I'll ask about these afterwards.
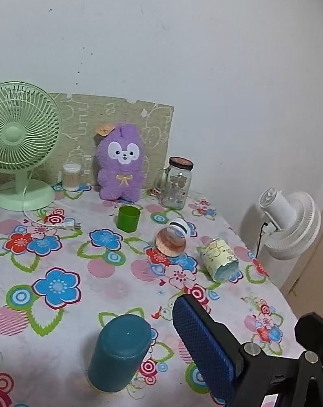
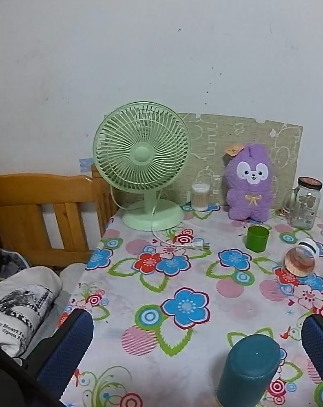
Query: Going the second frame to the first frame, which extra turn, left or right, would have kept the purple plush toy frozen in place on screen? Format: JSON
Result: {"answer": "left"}
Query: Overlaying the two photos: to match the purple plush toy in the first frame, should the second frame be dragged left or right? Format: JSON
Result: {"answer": "left"}
